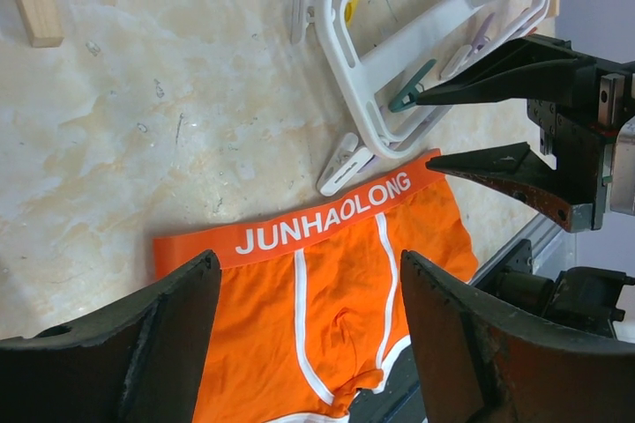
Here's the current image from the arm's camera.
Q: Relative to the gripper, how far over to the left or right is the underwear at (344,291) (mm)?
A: Laterally, the underwear at (344,291) lies away from the gripper tips by 29 mm right.
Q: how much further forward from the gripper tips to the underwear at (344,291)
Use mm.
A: The along-axis distance from the fingertips to the underwear at (344,291) works out to 74 mm.
